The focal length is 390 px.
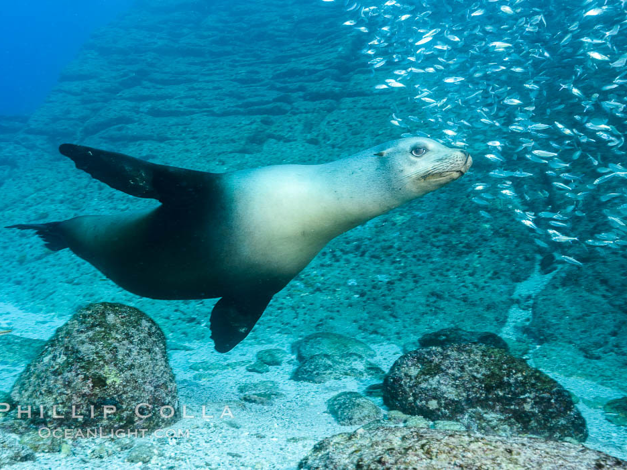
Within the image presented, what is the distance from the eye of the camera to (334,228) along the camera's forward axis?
269 centimetres

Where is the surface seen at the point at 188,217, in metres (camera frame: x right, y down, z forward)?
(-0.86, -0.12, 2.69)

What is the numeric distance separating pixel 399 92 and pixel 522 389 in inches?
400

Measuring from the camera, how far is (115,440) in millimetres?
1919

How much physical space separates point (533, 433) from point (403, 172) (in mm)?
1880

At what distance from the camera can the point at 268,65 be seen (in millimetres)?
17258

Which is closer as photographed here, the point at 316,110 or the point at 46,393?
the point at 46,393

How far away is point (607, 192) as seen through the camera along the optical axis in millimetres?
5588

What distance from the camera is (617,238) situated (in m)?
4.78

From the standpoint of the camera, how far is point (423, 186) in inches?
101

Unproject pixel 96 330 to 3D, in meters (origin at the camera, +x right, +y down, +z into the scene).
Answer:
(-1.20, 0.53, 2.17)

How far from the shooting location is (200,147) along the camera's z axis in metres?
10.6

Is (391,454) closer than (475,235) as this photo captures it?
Yes

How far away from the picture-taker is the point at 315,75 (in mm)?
14445

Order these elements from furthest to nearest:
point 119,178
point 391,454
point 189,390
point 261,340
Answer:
point 261,340, point 189,390, point 119,178, point 391,454

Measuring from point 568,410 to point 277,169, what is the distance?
255cm

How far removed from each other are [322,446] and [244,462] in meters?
0.51

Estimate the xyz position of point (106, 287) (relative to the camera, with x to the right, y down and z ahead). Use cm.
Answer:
(-328, 83, 621)

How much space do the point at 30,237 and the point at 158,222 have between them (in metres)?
7.41

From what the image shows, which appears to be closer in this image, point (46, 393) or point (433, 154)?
point (46, 393)

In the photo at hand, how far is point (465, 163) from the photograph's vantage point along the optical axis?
2.52 m

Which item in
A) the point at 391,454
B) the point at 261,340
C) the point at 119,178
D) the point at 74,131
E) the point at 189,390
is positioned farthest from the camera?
the point at 74,131

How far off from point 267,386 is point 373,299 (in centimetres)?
211
